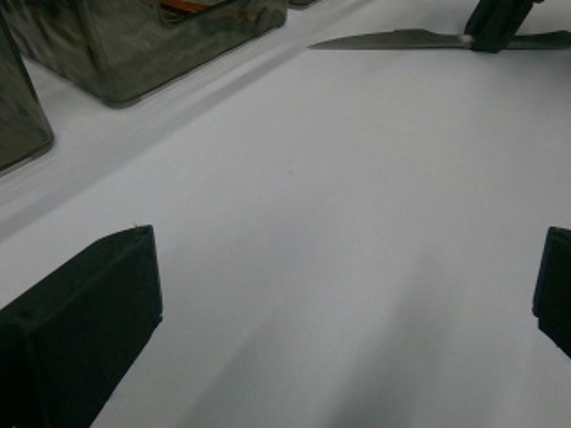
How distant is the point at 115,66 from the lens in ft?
0.618

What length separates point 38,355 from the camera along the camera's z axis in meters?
0.058

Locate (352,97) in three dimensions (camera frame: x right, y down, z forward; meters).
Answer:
(0.041, -0.070, 0.231)

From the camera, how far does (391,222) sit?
0.561 feet

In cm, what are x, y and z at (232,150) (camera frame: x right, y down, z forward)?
(-2.5, -3.1, 19.2)

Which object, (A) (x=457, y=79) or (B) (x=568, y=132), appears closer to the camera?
(B) (x=568, y=132)

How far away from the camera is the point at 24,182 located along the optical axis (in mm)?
170

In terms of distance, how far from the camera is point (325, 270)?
0.152 metres

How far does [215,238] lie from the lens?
0.159m

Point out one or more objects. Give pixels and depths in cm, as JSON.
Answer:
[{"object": "knife", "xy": [397, 38], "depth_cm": 28.4}]

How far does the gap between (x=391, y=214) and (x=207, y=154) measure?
0.301 feet

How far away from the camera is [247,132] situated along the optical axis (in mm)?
202

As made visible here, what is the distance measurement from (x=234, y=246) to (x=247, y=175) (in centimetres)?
4.1

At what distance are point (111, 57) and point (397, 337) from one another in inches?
6.88

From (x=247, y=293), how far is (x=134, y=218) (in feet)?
0.189

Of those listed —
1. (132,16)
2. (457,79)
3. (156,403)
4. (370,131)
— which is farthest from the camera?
(457,79)

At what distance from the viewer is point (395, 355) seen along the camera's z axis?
132 millimetres

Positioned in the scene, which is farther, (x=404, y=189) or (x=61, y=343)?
(x=404, y=189)
